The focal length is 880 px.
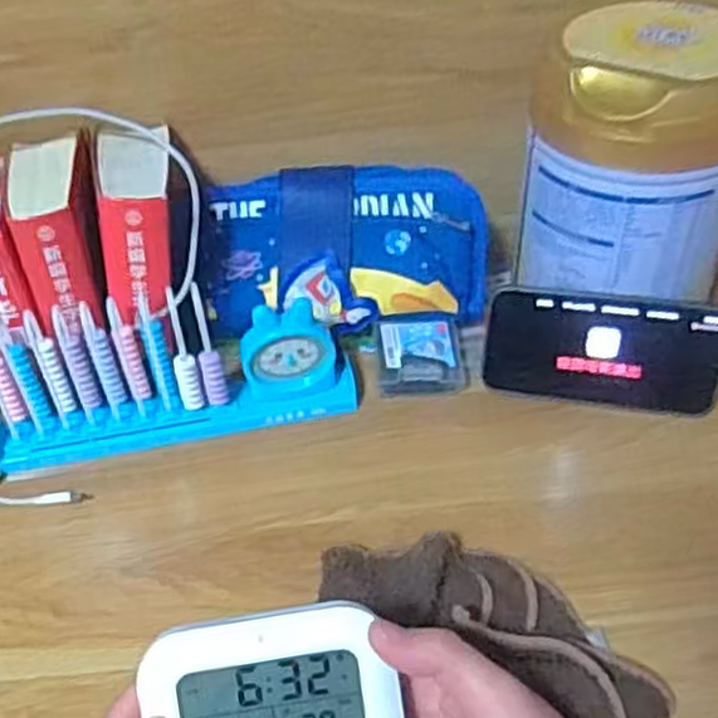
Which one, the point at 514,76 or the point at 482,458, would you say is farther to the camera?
the point at 514,76

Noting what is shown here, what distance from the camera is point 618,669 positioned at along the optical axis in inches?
16.72

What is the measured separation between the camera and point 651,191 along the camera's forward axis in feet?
1.756

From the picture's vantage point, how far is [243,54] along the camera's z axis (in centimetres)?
59.8

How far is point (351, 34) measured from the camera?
1.947 feet

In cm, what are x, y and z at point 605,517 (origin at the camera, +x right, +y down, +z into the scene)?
(14.7, 9.6, 52.7)

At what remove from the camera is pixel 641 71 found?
51.4 cm

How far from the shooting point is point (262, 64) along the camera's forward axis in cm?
60.3

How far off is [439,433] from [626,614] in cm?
16.8

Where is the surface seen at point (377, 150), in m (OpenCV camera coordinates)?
(0.012, -0.144, 0.648)

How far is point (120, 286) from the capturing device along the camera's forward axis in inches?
21.83

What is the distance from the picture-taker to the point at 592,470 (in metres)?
0.549

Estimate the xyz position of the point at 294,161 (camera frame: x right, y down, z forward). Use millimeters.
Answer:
(-47, -138, 651)

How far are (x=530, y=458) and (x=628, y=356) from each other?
3.67 inches

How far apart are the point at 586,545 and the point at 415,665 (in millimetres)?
206

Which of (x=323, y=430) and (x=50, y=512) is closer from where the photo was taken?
(x=50, y=512)

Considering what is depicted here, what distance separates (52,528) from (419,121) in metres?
0.369

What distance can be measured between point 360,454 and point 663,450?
191 millimetres

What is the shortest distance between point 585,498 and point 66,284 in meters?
0.346

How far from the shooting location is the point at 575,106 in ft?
1.718
